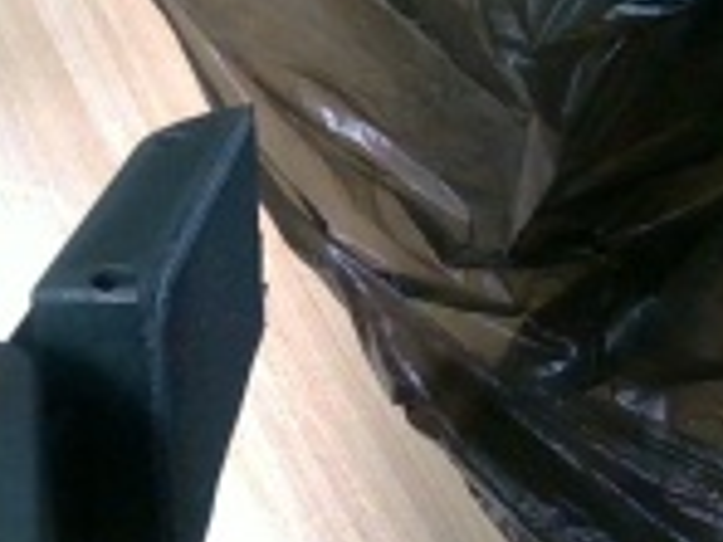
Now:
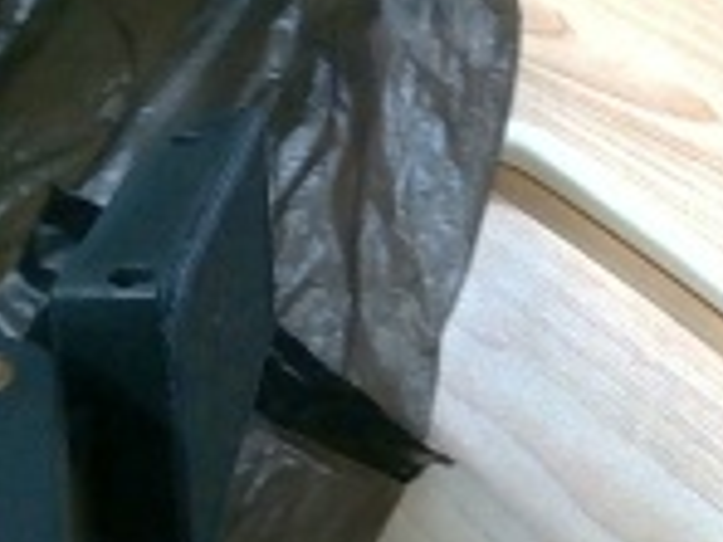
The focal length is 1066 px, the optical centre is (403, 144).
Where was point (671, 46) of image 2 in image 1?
out of view
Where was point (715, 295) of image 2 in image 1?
out of view
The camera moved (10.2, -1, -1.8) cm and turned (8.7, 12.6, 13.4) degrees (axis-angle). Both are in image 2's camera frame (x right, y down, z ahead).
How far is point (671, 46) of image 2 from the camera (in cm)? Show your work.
Same point in image 1: out of view, so can't triangulate
Depth by eye ≈ 31.1 cm
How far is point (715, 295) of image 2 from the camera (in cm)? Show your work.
Same point in image 1: out of view, so can't triangulate
Depth by eye ≈ 26.1 cm
